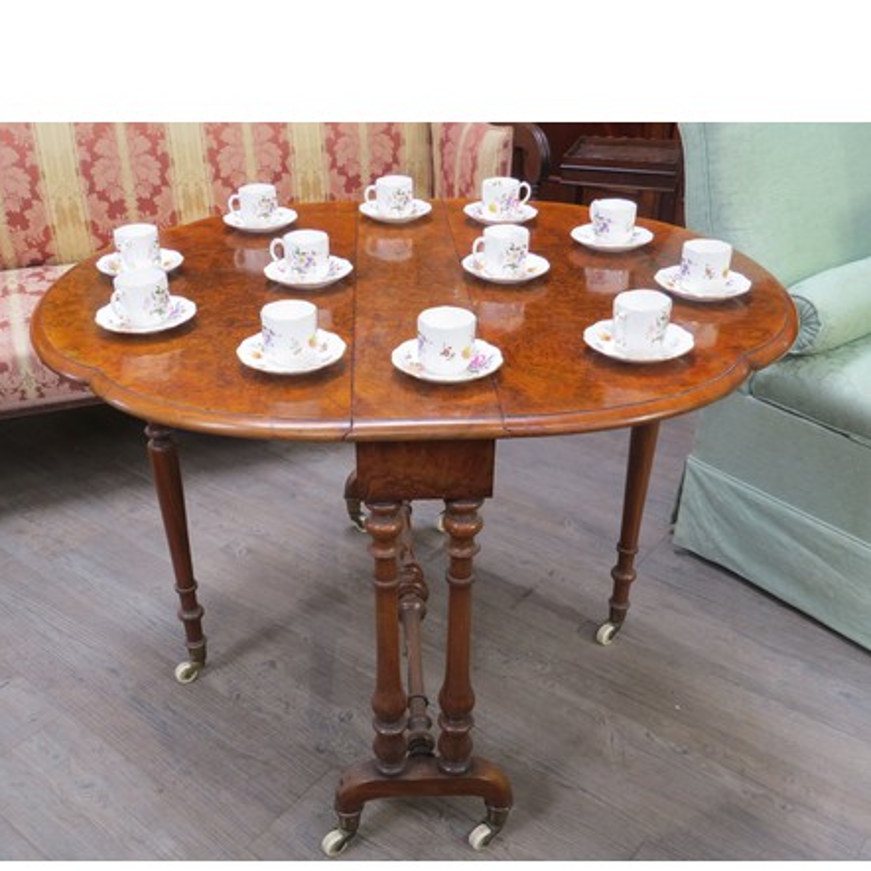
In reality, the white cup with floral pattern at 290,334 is 7cm wide.
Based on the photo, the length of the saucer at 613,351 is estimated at 12cm.
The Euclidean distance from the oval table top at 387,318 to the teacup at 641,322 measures 32cm.
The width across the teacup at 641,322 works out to 7cm.
